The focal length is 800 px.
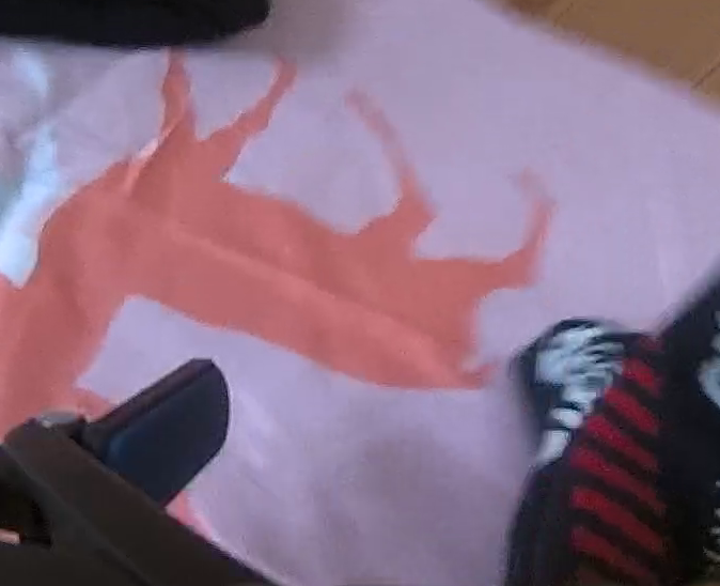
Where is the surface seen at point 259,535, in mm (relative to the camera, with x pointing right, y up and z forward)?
(-27, -61, 195)

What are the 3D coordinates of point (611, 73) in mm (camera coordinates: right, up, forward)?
(146, 128, 440)

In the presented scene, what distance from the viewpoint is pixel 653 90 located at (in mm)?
450

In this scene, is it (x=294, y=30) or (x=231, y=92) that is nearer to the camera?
(x=231, y=92)

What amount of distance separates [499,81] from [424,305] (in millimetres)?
160

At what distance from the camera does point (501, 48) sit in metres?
0.399

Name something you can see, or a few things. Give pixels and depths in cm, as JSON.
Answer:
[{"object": "patterned sock", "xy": [620, 467], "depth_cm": 18.2}, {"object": "pink sheet", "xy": [360, 111], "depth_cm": 31.2}]

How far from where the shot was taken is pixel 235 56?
0.301 m

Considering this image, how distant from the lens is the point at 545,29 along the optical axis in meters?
0.443

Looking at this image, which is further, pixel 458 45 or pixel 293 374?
pixel 458 45

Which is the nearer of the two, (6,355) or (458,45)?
(6,355)

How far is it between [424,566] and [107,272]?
0.389ft

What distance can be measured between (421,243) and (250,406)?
9.5cm

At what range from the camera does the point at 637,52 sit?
0.451m

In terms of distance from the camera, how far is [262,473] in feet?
0.675

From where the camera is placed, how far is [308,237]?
26.1cm

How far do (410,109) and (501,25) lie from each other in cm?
12.8

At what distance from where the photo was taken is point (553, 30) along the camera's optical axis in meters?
0.444
